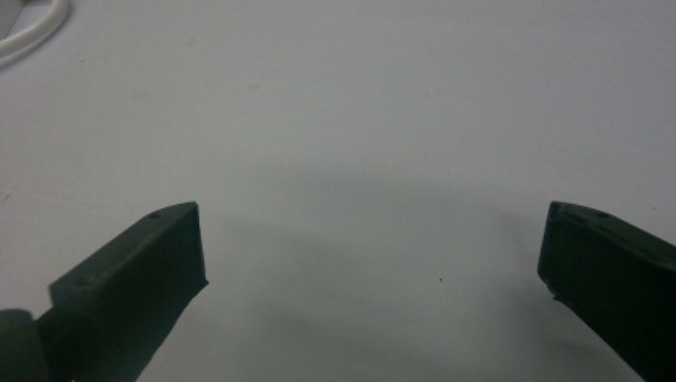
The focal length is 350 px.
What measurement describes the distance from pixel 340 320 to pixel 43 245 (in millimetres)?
118

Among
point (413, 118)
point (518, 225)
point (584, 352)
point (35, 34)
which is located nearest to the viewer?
point (584, 352)

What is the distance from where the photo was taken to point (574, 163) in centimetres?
12.8

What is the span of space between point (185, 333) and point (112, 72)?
15.2 cm

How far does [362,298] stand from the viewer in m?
0.110

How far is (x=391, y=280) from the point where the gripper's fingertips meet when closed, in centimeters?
2.4

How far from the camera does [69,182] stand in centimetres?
14.8

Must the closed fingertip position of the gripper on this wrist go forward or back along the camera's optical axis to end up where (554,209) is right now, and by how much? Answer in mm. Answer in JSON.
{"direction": "back", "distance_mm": 30}

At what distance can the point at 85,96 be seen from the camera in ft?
0.582

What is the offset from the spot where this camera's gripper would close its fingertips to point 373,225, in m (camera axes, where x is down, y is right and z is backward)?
(0.006, 0.004, -0.011)

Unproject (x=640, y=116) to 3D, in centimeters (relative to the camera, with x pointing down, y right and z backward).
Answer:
(-2.9, 12.0, -13.6)

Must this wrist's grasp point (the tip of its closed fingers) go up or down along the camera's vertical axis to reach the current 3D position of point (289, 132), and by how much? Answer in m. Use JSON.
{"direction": "up", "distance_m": 0.031}

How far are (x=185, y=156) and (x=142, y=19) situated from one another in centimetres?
12.2

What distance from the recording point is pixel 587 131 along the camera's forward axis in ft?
0.443

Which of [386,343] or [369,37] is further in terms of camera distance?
[369,37]

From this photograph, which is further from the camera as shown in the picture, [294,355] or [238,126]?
[238,126]

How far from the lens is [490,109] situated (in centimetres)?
14.6

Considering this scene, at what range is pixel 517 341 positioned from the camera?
100mm

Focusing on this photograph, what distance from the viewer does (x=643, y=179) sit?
0.401 ft

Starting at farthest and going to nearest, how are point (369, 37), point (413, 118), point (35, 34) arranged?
1. point (35, 34)
2. point (369, 37)
3. point (413, 118)

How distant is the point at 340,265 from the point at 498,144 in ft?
0.257

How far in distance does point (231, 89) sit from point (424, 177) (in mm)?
102

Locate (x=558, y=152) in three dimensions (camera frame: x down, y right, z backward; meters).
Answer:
(-0.015, 0.084, -0.131)

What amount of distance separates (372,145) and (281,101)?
0.050 meters

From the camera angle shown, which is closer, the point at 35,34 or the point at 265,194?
the point at 265,194

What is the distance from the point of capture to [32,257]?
0.131 metres

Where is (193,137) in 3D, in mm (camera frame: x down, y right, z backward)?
(-24, -64, -154)
